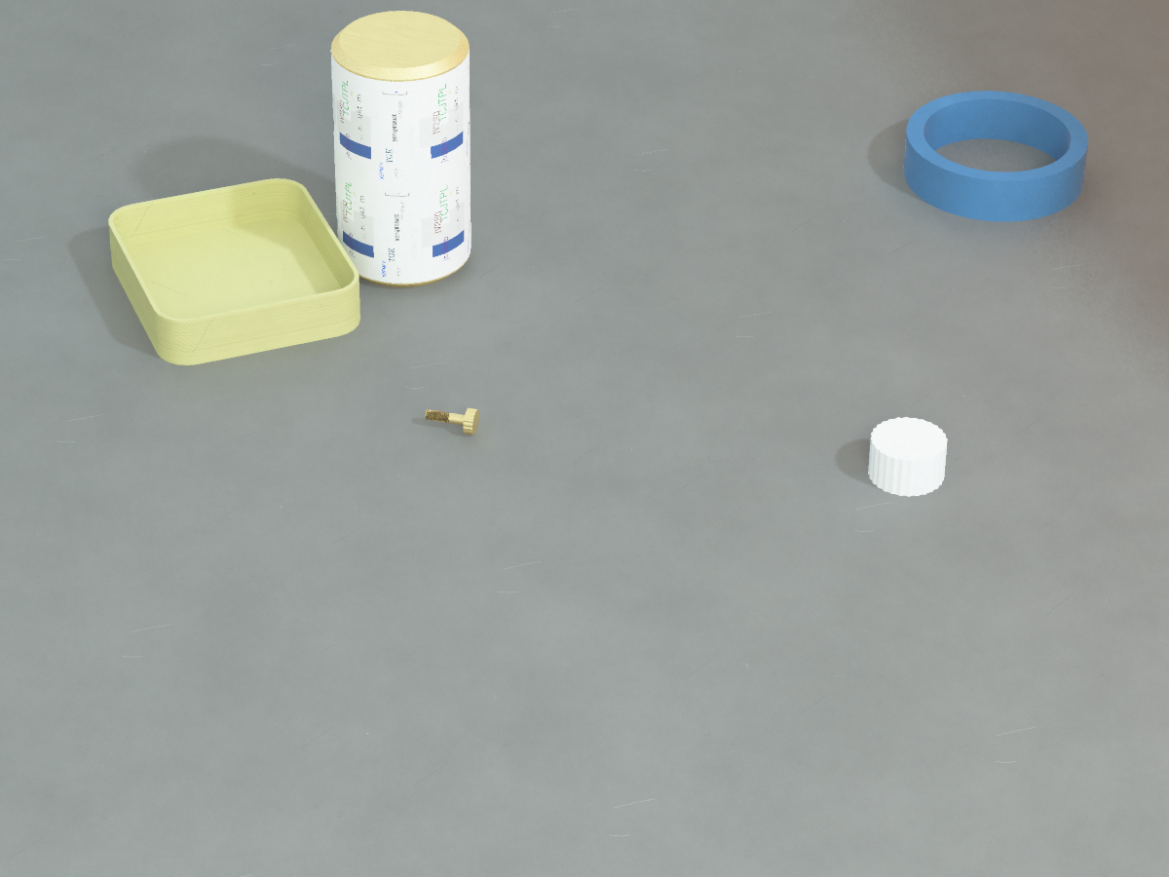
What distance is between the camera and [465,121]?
163.8cm

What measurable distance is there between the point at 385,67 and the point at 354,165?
0.190 feet

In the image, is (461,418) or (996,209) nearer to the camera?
(461,418)

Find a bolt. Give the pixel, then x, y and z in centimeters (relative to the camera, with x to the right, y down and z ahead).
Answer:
(457, 419), at (-5.9, -0.9, 156.4)

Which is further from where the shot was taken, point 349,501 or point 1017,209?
point 1017,209

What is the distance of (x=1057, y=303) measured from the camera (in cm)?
166.5

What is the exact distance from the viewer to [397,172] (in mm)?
1628

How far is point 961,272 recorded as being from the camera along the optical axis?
1688 millimetres

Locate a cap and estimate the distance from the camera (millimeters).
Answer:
(907, 456), 1522 millimeters

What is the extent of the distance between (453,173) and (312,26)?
0.28m

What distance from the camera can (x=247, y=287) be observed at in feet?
5.46

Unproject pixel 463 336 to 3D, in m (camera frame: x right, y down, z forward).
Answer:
(-0.058, -0.049, 1.635)

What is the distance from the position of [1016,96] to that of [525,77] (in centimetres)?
26.7

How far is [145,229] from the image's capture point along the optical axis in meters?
1.69

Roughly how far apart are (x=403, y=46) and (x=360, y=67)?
0.03 meters

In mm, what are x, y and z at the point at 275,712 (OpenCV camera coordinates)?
(-127, 113, 1400)

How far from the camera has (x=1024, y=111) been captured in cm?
178.3

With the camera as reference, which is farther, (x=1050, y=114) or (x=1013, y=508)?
(x=1050, y=114)

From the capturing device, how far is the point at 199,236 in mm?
1702
